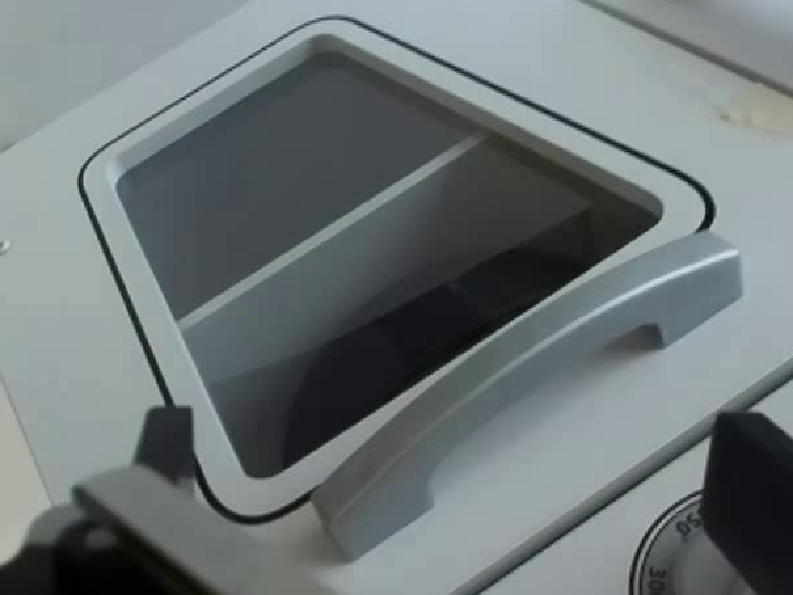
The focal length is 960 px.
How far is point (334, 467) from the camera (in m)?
0.261
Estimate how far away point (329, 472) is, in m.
0.261
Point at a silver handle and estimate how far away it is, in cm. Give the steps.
Pixel: (673, 287)
Endpoints: (321, 518), (724, 241)
Size in the image = √((724 - 321)² + (518 - 241)²) = 489 px
Actual size ≈ 12.2 cm
Depth = focal length × actual size / size in the image = 960 × 12.2 / 489 = 24.0 cm
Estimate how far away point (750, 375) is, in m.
0.237
